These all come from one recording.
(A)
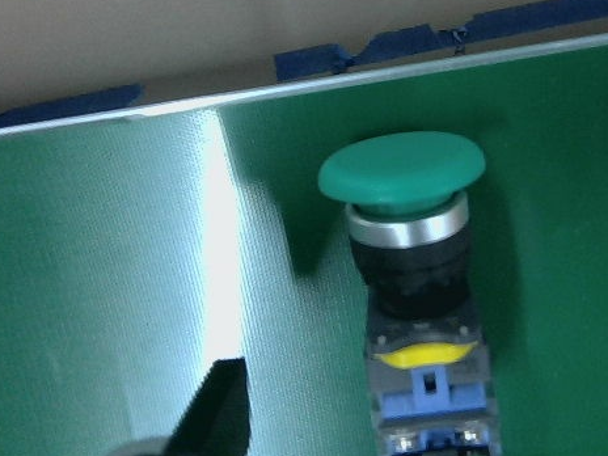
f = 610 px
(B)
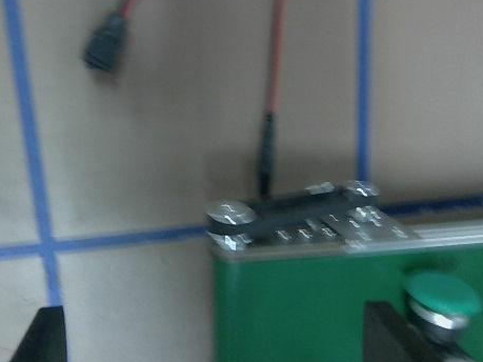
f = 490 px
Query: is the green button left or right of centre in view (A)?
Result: right
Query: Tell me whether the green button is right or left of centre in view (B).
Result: right
